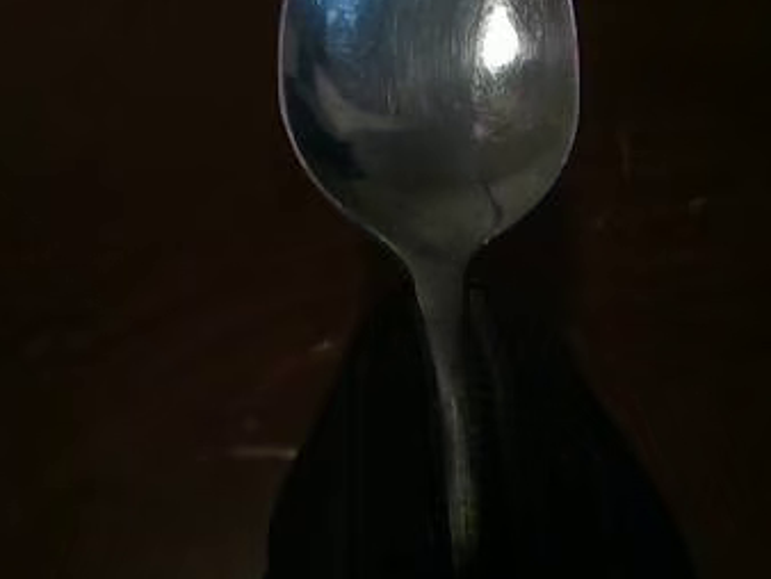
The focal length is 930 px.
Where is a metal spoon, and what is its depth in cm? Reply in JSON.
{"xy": [429, 78], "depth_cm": 11.7}
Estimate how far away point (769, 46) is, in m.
0.191
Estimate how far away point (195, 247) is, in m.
0.179
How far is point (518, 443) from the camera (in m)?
0.077
